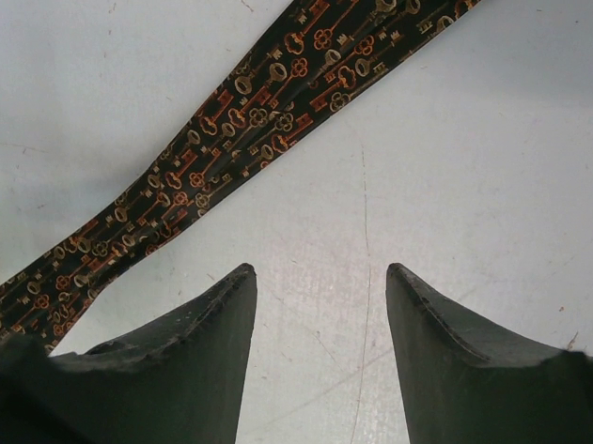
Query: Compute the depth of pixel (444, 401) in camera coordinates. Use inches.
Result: In camera coordinates, pixel (444, 401) has a depth of 2.9 in.
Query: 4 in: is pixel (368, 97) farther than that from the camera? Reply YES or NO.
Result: YES
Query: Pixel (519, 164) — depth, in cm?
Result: From the viewpoint of this photo, pixel (519, 164) is 19.3 cm away.
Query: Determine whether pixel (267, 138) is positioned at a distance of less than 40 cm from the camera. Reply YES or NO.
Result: YES
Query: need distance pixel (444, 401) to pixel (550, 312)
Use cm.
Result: A string stretched from pixel (444, 401) to pixel (550, 312) would measure 17.4 cm.
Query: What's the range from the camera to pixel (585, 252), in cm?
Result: The depth of pixel (585, 252) is 19.3 cm.
